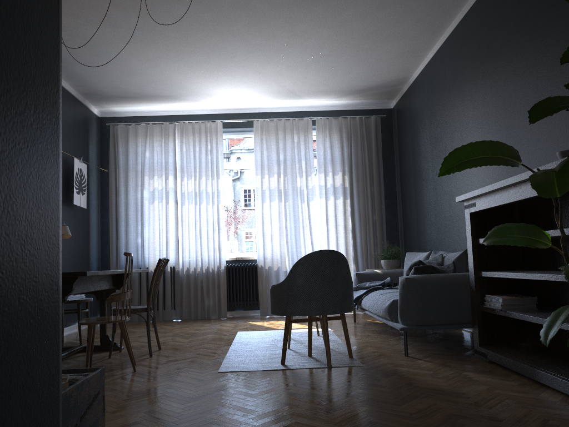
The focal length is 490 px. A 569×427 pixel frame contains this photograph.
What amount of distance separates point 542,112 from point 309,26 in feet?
11.5

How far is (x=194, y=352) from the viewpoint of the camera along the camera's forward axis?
418 centimetres

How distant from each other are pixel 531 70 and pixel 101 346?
415 cm

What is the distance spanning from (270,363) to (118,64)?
3.80 metres

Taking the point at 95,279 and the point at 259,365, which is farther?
the point at 95,279

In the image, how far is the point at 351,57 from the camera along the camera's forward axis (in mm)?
5537

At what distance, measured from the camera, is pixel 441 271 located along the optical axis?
156 inches

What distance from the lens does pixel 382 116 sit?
279 inches

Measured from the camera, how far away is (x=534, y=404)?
2383mm

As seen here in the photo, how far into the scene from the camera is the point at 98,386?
197 cm

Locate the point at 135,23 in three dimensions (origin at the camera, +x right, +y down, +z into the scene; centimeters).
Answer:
(-139, -184, 457)

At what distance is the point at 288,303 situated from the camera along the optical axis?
3.48 meters

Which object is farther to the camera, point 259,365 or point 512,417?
point 259,365

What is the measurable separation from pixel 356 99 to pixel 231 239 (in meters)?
2.67

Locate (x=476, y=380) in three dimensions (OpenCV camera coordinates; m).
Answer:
(1.12, 0.93, 2.88)

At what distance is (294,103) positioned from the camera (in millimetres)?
7066

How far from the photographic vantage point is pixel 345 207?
6.93m

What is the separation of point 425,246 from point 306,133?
2323 millimetres

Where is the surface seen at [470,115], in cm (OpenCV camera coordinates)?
(170, -97, 450)

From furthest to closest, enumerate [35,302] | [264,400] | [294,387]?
1. [294,387]
2. [264,400]
3. [35,302]

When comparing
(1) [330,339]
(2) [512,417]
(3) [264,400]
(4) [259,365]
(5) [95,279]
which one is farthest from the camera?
(1) [330,339]

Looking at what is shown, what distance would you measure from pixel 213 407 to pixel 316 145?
5.01 m

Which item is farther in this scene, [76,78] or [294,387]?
[76,78]
